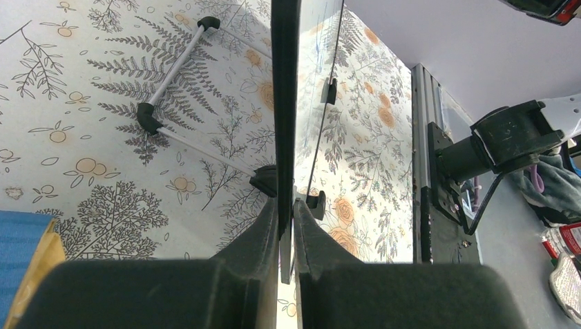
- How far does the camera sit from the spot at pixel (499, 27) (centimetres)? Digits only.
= 60.8
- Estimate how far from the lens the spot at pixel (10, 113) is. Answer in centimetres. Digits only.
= 17.8
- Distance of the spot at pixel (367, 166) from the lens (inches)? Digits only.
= 15.2
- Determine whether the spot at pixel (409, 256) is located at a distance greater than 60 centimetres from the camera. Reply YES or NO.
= NO.
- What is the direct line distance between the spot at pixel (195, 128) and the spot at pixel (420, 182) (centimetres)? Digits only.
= 34.5
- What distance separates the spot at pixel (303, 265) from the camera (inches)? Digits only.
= 2.8
